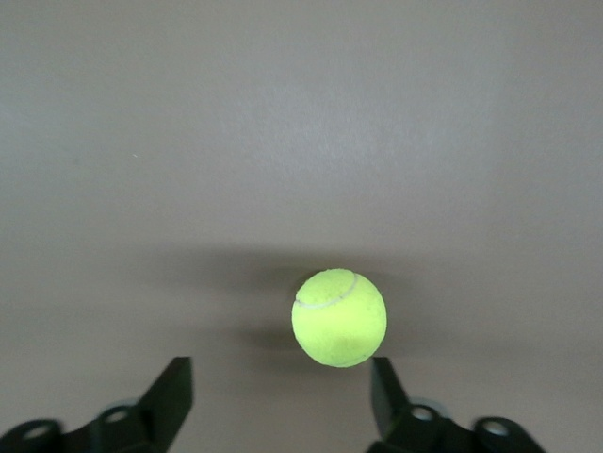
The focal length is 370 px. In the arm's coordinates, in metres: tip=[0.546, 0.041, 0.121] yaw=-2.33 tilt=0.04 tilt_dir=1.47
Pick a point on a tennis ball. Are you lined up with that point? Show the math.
Tennis ball: pixel (337, 313)
Going straight down, the gripper lands at: (292, 313)
Offset right in the picture ≈ 0.028 m
Offset up in the picture ≈ 0.004 m
Picture right, in the arm's axes = (cos(yaw), sin(yaw)) = (cos(-2.33), sin(-2.33)) = (-0.688, -0.725)
Picture up, in the arm's axes = (-sin(yaw), cos(yaw)) = (0.725, -0.688)
Move = offset right · picture right + offset up · picture up = 0.028 · (-0.688, -0.725) + 0.004 · (0.725, -0.688) = (-0.016, -0.023) m
Target = tip + move = (0.546, 0.041) + (-0.016, -0.023) = (0.530, 0.018) m
Distance to move = √((-0.016)² + (-0.023)²) = 0.028 m
Lined up (within 0.02 m)? 0.028 ≥ 0.02, so no
